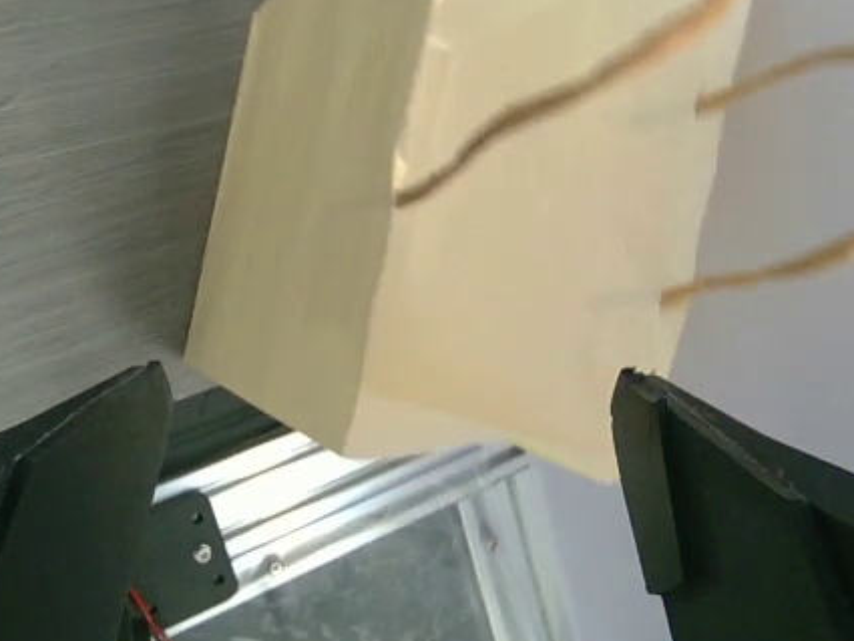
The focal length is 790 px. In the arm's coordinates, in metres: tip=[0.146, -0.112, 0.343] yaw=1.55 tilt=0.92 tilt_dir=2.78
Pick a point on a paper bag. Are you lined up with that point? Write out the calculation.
Paper bag: pixel (571, 39)
Spot straight below the gripper: (165, 301)
Error right in the image: about 0.159 m
Error up in the image: about 0.128 m
Image right, in the arm's axes = (cos(yaw), sin(yaw)) = (cos(1.55), sin(1.55)) = (0.021, 1.000)
Image up, in the arm's axes = (-sin(yaw), cos(yaw)) = (-1.000, 0.021)
Move = error right * image right + error up * image up = 0.159 * (0.021, 1.000) + 0.128 * (-1.000, 0.021) = (-0.125, 0.162) m
Goal = tip + move = (0.146, -0.112) + (-0.125, 0.162) = (0.021, 0.050) m
Length of the move = sqrt((-0.125)^2 + 0.162^2) = 0.205 m
Lined up (within 0.02 m)? 0.205 >= 0.02, so no
